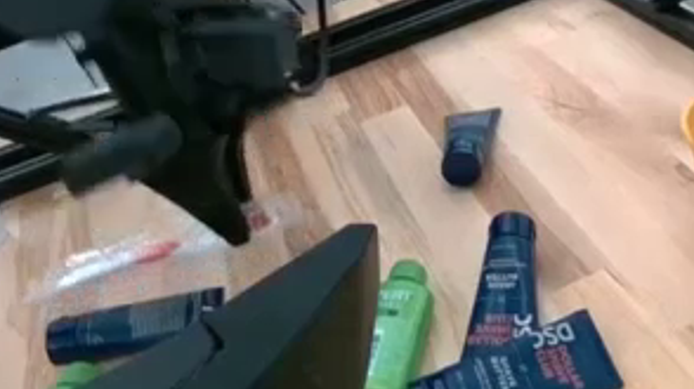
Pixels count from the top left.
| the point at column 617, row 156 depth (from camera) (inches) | 20.3 |
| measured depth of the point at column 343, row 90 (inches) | 28.4 |
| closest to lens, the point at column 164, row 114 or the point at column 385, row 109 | point at column 164, row 114 |
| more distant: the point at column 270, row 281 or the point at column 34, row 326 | point at column 34, row 326 |
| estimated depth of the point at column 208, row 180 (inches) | 18.7 |
